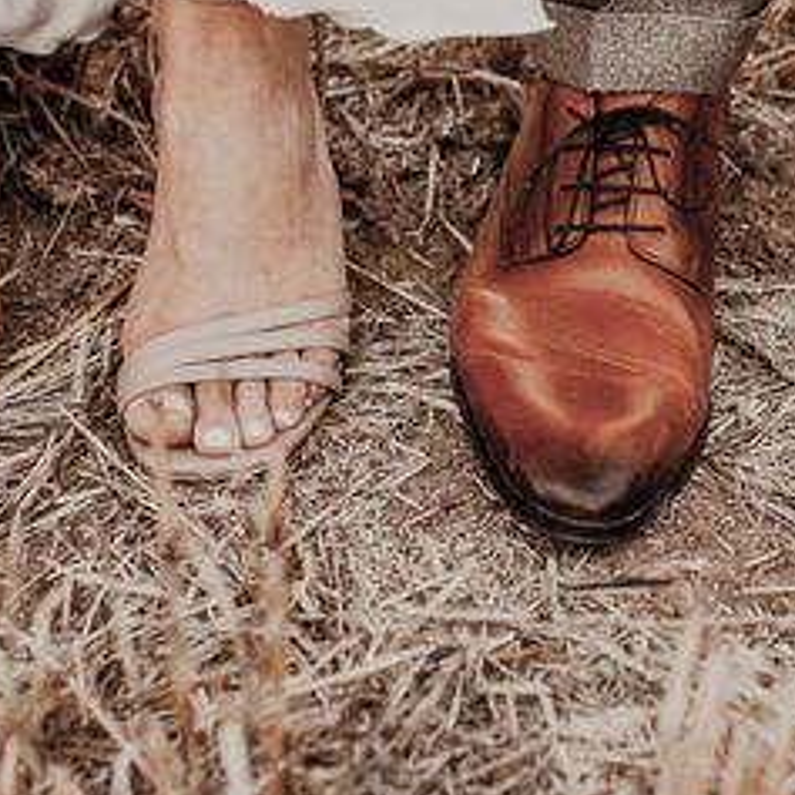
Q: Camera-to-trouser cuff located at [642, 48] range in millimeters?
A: 1183
